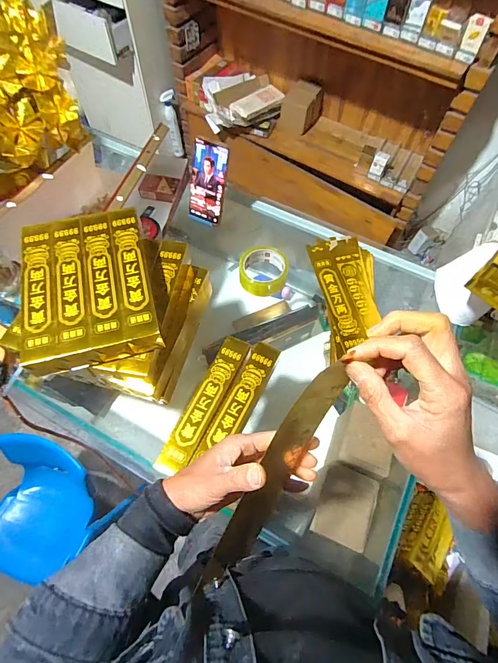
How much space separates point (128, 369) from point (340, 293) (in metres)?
0.38

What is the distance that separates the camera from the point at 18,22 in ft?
2.04

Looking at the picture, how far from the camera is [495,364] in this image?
31.50 inches

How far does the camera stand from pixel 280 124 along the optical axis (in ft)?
5.05

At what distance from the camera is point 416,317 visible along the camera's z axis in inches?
10.01

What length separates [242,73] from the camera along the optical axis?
1610 millimetres

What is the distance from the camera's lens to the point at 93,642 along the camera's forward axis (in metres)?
0.30

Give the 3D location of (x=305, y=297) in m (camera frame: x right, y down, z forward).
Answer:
(0.150, -0.090, 0.956)

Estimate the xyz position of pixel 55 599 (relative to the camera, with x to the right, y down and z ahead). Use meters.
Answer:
(-0.169, 0.235, 0.308)

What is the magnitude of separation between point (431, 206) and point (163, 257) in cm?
156.3

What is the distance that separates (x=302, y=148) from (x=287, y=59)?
0.34 m

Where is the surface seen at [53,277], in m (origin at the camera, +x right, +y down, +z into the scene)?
(-0.266, -0.073, 0.490)

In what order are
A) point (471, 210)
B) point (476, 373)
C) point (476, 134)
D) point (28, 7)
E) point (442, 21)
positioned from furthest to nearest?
point (471, 210) > point (476, 134) > point (442, 21) > point (476, 373) > point (28, 7)

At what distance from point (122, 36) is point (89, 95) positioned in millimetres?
384

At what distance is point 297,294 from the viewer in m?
0.95

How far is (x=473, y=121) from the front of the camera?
137.2 centimetres

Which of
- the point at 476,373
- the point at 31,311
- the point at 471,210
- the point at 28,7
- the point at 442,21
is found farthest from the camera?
the point at 471,210

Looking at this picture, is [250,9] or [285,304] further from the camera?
[250,9]

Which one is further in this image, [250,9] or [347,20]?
[250,9]

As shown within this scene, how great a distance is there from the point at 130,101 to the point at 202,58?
365 millimetres

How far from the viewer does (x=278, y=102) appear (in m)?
1.52

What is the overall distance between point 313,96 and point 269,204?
985 millimetres

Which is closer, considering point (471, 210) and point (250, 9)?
point (250, 9)
